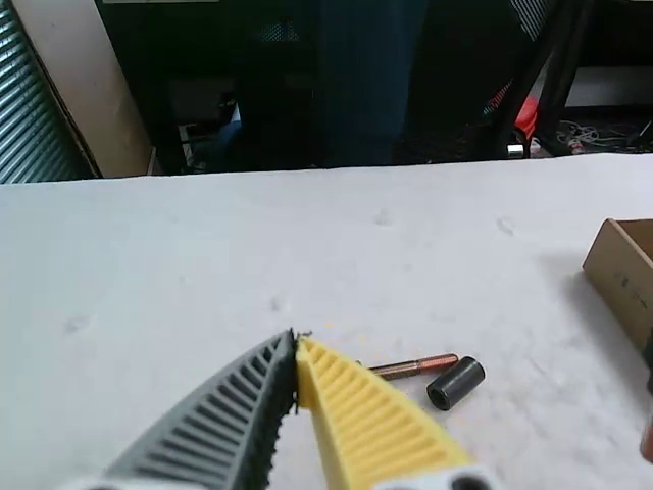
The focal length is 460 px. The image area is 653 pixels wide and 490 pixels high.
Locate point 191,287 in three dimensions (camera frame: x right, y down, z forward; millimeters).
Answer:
(-112, 32, 375)

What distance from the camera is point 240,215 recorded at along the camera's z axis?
0.460 metres

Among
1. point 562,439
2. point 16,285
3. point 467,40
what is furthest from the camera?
point 467,40

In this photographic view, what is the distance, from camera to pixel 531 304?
357mm

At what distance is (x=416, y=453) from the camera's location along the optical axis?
0.087 m

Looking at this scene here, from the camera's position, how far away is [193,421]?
0.094 metres

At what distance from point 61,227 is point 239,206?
0.562 feet

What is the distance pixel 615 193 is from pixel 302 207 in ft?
1.096

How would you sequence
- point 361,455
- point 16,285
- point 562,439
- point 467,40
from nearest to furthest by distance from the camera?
point 361,455, point 562,439, point 16,285, point 467,40

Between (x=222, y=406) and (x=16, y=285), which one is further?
(x=16, y=285)

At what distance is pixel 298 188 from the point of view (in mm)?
500

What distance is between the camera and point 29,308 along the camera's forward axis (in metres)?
0.358

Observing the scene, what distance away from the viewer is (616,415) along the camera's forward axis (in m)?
0.282

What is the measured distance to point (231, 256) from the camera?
408 mm

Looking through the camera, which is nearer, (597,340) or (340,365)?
(340,365)

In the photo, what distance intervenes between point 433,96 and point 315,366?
80.1cm

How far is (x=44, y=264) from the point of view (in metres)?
0.404

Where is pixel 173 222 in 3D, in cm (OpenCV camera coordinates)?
(-15.2, -2.6, 45.3)

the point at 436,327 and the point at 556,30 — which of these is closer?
the point at 436,327

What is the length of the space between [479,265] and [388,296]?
0.302ft

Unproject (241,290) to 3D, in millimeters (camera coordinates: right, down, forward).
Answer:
(-70, 34, 371)

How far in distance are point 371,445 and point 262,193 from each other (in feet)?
1.388
